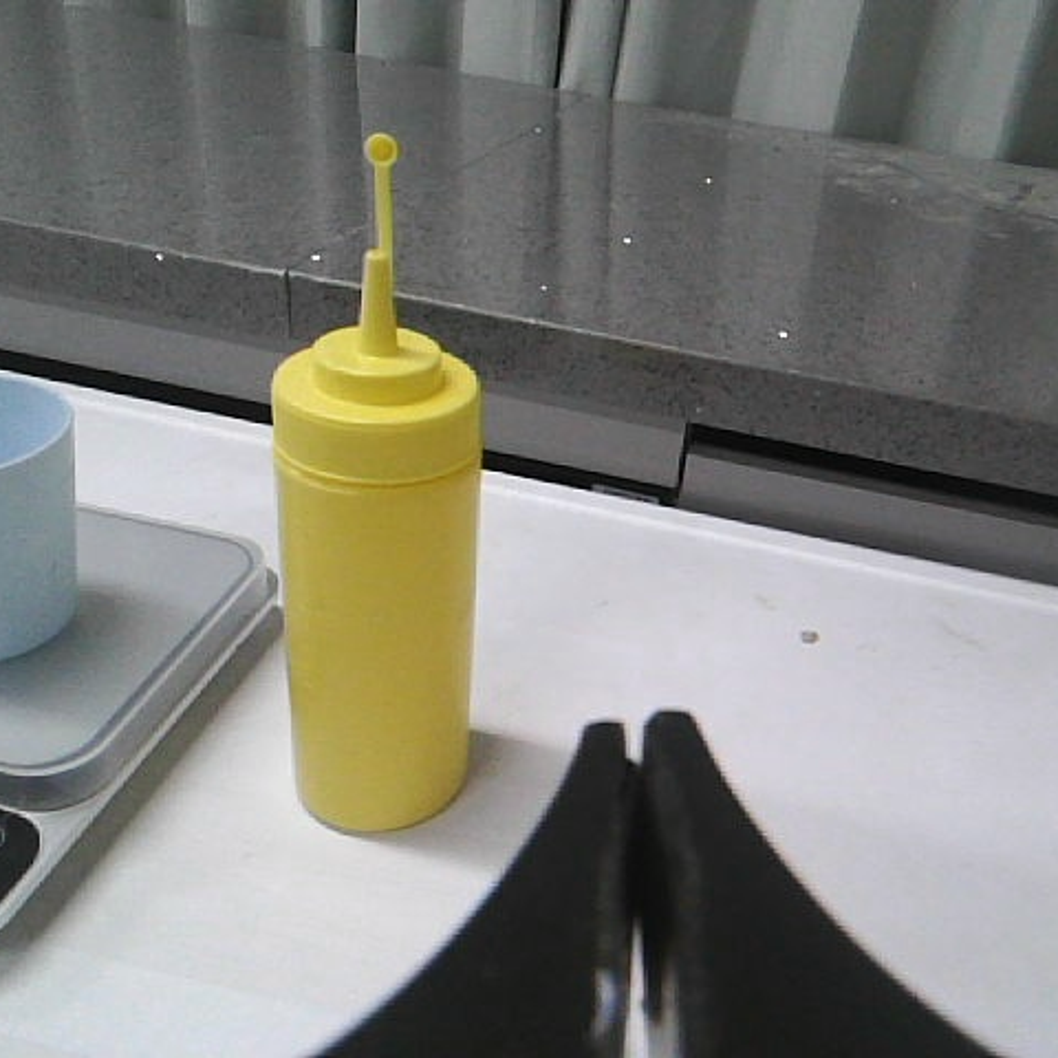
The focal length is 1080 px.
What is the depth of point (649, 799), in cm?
9.4
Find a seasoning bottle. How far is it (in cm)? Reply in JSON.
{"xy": [375, 408], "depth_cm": 31.1}
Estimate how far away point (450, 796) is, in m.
0.394
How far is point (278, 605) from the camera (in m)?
0.482
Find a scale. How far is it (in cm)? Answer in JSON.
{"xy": [49, 728], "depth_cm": 35.9}
